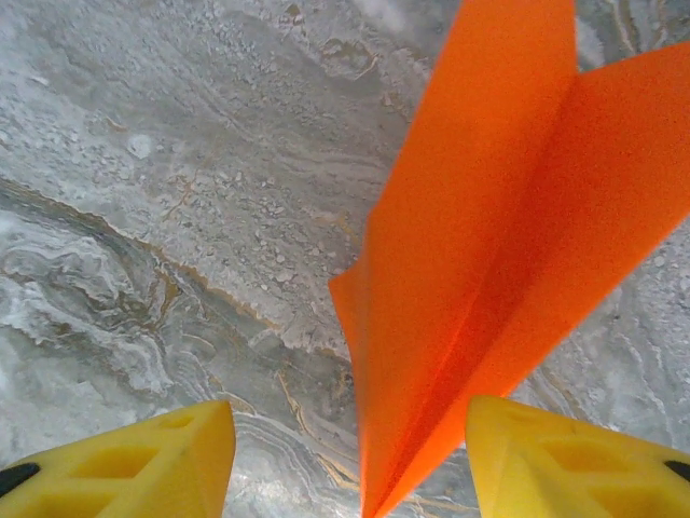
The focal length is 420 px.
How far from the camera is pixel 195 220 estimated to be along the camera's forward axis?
0.17 m

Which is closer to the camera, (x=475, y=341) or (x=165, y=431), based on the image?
(x=165, y=431)

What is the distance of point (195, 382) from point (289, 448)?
0.05 metres

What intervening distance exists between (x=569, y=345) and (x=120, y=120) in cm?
20.7

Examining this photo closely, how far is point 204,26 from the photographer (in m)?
0.18

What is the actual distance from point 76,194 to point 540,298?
19.3 cm

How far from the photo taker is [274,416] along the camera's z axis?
0.17 metres

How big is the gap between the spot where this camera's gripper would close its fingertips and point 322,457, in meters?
0.09

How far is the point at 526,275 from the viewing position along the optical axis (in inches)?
6.15

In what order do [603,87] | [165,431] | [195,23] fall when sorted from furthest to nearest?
[195,23] > [603,87] > [165,431]

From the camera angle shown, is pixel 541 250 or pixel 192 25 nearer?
pixel 541 250

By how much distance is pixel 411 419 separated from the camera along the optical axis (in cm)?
15.9

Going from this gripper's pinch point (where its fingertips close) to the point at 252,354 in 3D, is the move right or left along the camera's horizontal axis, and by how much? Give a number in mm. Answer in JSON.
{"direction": "left", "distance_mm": 40}

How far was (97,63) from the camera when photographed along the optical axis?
0.18 metres

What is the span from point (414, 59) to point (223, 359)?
14.6 centimetres

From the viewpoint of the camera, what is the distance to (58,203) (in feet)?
0.59

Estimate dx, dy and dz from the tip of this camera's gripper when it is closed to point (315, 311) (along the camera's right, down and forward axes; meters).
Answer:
(-0.014, -0.014, 0.078)

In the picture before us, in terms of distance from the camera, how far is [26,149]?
180mm

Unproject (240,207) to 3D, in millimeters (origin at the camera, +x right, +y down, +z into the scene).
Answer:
(-44, -21, 174)

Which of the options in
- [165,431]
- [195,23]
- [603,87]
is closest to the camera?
[165,431]

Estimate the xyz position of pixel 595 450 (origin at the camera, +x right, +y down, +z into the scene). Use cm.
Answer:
(4.2, 3.2, 7.0)

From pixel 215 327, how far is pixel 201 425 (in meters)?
0.10

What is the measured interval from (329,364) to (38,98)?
0.17 m

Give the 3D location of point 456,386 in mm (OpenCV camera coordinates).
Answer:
(41, 48, 158)

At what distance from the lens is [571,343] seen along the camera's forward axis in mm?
165

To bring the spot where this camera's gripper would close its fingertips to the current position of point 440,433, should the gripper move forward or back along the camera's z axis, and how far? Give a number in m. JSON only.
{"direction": "forward", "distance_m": 0.065}
